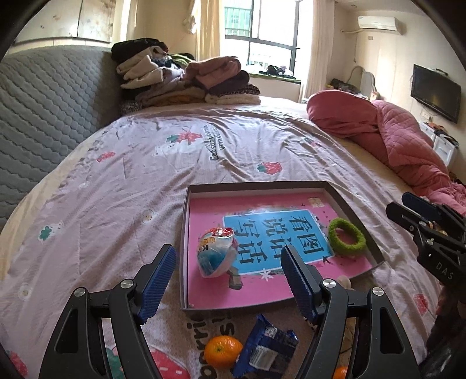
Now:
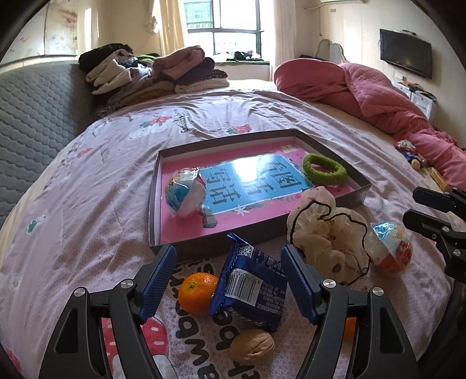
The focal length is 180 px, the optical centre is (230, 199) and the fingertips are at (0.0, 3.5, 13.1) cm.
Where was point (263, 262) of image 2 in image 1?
[282, 339]
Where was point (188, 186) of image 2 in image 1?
[223, 253]
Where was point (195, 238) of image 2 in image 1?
[223, 308]
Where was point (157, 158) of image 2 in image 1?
[186, 193]
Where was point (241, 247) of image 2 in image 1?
[267, 327]
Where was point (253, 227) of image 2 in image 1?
[277, 302]
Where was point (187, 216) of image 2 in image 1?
[216, 277]
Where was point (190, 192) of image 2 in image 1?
[224, 260]
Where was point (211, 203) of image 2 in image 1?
[238, 261]
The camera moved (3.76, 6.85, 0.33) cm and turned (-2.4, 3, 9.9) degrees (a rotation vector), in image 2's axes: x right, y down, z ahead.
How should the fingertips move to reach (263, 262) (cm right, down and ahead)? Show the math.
Match in image 1: (282, 339)
Lens distortion: too large to triangulate
Depth ≈ 13.3 cm
Right of the camera ≈ 2.6 cm
Down from the camera ≈ 4.9 cm
Offset = (right, down, depth) - fingertips = (2.6, 4.9, 13.3) - (0.0, 3.5, 13.1) = (2.6, 1.4, 0.2) cm
If I closed now, would that point be between the fingertips? maybe
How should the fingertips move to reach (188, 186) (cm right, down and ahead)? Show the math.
Match in image 1: (223, 253)
Lens distortion: small
Without the rotation = (223, 253) rotated by (2.4, -3, -9.9) degrees = (222, 246)
Disparity in y = 246 - 186 = 60 px
Pixels from centre = 246 - 199 = 47 px
Depth = (focal length · move down - pixels from centre · move ahead) / disparity = (180 · 6.85 - 47 · 0.33) / 60 = (1233 - 15.51) / 60 = 1217.49 / 60 = 20.3 cm
Right of the camera ≈ -4.8 cm
Down from the camera ≈ -1.6 cm
Offset = (right, down, depth) - fingertips = (-4.8, -1.6, 20.3) - (0.0, 3.5, 13.1) = (-4.8, -5.1, 7.2) cm
If I closed now, would that point be between the fingertips? no
